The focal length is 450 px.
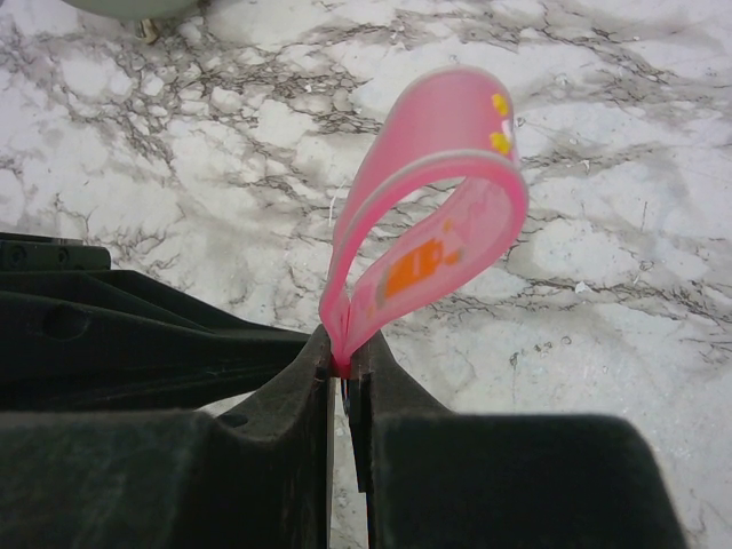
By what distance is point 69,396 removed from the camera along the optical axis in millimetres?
106

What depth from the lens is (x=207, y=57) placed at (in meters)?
0.44

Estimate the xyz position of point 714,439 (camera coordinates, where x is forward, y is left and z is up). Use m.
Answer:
(0.262, -0.204, -0.096)

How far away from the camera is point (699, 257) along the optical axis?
0.939ft

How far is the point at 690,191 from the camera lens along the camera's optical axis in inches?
11.69

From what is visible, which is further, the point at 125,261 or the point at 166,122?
the point at 166,122

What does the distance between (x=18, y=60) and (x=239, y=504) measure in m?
0.67

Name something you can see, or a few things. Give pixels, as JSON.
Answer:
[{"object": "looped pink strip", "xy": [440, 206]}]

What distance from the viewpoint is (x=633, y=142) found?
1.031 ft

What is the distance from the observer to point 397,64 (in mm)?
380

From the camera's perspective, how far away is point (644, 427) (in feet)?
0.89

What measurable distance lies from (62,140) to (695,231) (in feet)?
1.88

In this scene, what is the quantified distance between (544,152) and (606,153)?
4.2 cm

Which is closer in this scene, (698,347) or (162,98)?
(698,347)

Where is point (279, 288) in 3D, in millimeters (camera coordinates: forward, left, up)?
(358, 70, -10)

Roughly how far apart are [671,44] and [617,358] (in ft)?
0.77

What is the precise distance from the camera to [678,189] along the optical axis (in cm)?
29.9

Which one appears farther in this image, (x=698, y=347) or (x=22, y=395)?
(x=698, y=347)
